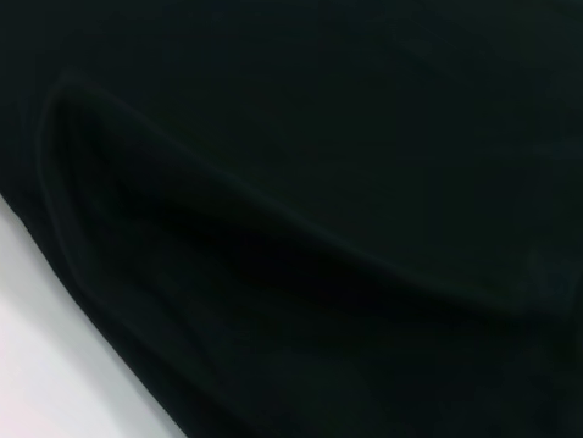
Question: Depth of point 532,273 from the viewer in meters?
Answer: 0.320 m

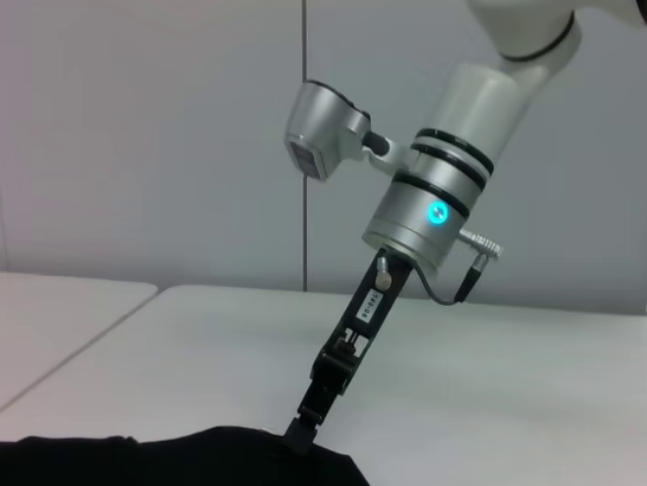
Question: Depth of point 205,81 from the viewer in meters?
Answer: 0.819 m

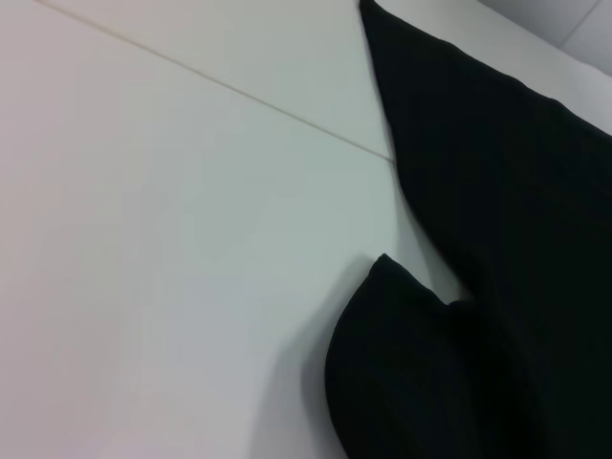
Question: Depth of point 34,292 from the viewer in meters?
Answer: 0.226 m

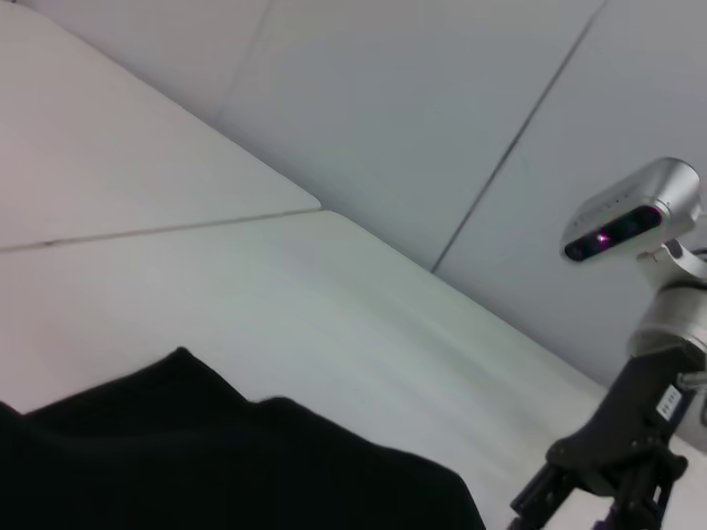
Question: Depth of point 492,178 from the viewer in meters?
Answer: 0.845 m

